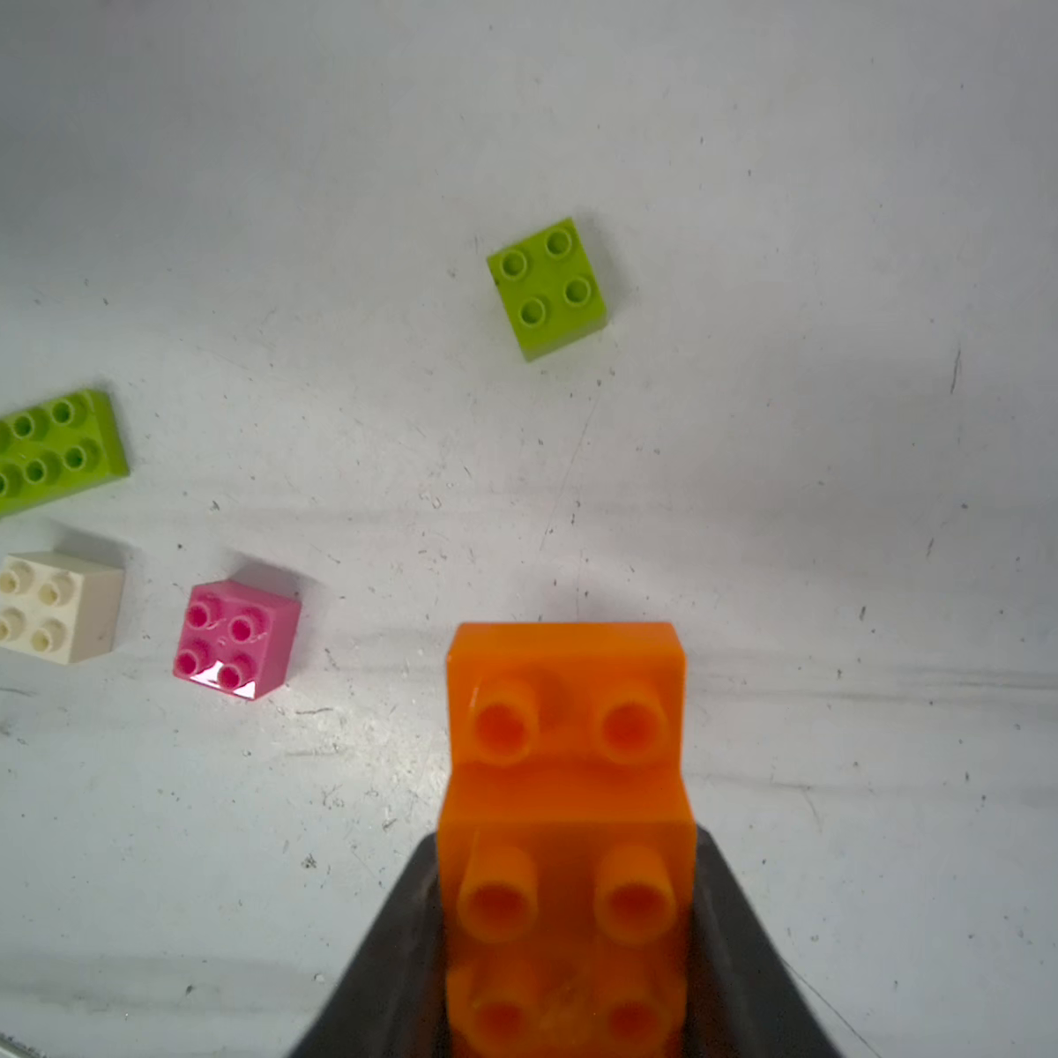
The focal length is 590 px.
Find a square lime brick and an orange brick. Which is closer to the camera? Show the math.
Square lime brick: pixel (542, 270), depth: about 20.2 cm
Orange brick: pixel (565, 821), depth: about 7.2 cm
Comparison: 7.2 < 20.2
Closer: orange brick
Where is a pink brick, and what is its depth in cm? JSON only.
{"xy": [242, 622], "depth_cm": 20.7}
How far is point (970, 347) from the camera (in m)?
0.213
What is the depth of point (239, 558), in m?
0.227
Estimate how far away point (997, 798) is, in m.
0.212
